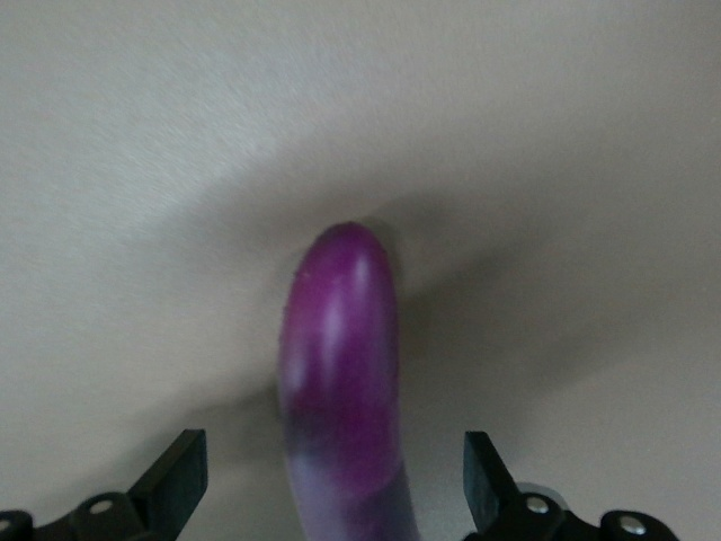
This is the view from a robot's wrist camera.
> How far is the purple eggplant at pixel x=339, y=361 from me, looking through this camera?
0.127 m
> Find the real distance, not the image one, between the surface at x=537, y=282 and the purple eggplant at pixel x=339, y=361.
0.087 m
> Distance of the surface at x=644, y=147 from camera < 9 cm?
no
